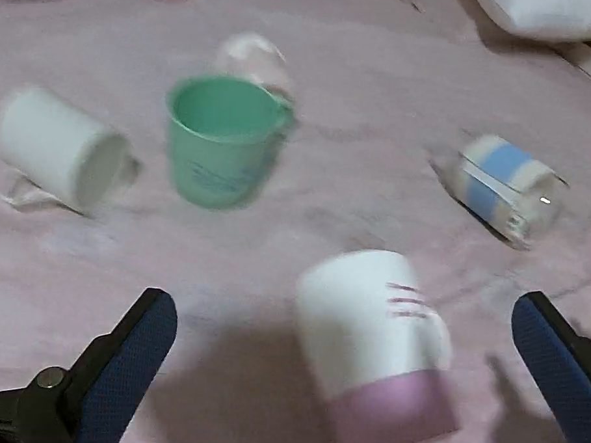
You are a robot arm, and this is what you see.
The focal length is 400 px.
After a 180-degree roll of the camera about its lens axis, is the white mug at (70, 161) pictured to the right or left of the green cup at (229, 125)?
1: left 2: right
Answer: 2: right
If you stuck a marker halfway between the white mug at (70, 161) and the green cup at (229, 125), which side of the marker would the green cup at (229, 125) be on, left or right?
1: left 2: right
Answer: 2: right
